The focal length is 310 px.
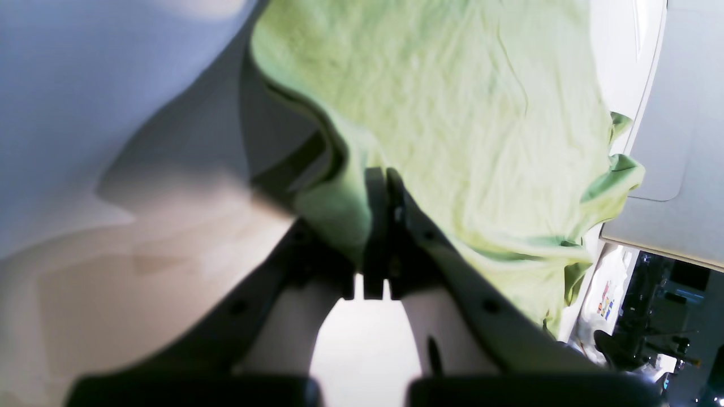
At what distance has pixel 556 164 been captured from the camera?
1.078 feet

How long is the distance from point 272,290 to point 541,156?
0.31 metres

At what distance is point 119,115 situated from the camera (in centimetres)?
10.4

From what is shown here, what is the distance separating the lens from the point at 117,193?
4.24 inches

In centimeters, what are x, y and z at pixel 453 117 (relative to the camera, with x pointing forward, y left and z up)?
(20.7, -5.8, 6.0)

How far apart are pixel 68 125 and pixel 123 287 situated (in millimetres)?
59

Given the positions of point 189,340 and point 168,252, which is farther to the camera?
point 168,252

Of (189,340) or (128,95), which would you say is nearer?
(189,340)

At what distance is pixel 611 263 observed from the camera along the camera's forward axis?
66.9 centimetres

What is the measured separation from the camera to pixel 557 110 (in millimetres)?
303

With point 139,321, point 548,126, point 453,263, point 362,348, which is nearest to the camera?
point 453,263

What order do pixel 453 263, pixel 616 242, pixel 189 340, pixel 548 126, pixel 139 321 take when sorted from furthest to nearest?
pixel 616 242
pixel 548 126
pixel 139 321
pixel 453 263
pixel 189 340

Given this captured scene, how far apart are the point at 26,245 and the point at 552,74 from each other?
1.183 ft

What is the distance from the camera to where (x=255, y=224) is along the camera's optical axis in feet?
0.44

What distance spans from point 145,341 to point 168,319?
0.036 ft

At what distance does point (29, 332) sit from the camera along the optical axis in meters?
0.10

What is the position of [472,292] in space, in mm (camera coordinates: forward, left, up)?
(68, -23, -19)

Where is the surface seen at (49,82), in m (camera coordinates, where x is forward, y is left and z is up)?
(0.091, 0.097, 0.038)

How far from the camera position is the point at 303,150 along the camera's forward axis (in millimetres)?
137

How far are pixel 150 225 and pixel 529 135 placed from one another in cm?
28.6

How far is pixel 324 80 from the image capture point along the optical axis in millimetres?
143

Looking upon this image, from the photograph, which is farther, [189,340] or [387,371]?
[387,371]

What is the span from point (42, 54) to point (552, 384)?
148 millimetres
